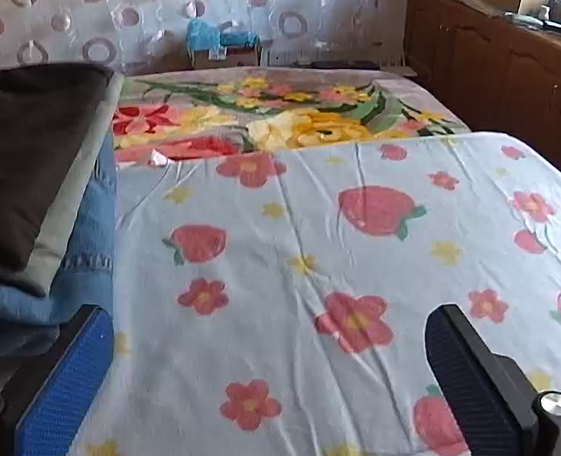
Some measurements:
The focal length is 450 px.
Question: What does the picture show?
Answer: Two gripper fingers are in front of a pale sheet printed with strawberries and flowers, with a stack of folded clothes on the left, a floral blanket behind, and brown wooden cabinets at the right.

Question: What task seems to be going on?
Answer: Folding or stacking clothes

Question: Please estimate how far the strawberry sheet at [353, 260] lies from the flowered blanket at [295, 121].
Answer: 86.3 centimeters.

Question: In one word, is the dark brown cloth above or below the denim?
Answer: Above

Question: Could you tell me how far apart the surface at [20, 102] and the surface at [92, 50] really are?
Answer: 176.7 centimeters.

